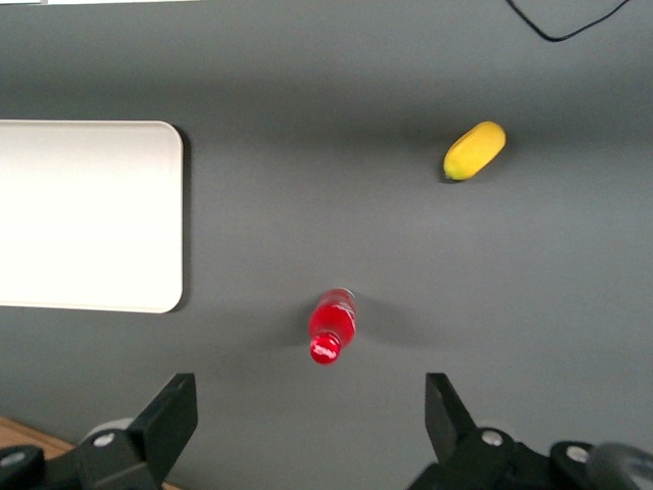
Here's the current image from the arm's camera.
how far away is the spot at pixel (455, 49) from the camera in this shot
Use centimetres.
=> Roughly 51.0 cm
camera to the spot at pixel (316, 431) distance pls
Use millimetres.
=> Roughly 557 mm
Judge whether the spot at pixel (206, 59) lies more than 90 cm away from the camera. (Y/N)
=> N
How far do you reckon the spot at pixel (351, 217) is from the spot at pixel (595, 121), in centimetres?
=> Roughly 33.9 cm
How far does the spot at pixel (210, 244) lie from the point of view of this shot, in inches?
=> Roughly 21.7 in
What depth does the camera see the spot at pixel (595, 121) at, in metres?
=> Roughly 0.504 m
